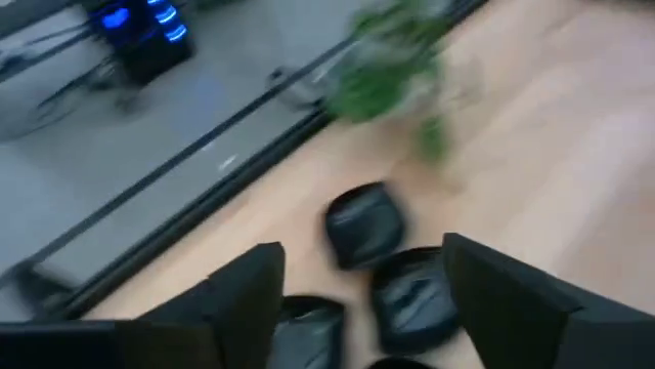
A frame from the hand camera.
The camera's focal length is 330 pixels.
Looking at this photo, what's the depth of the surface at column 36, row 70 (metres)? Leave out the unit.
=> 2.10
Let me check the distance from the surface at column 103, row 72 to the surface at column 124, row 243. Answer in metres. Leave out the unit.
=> 1.25
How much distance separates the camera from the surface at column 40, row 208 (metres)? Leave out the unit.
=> 1.50
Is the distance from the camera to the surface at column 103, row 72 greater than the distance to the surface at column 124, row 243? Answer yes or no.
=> yes
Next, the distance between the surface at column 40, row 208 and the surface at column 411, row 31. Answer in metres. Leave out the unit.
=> 1.84
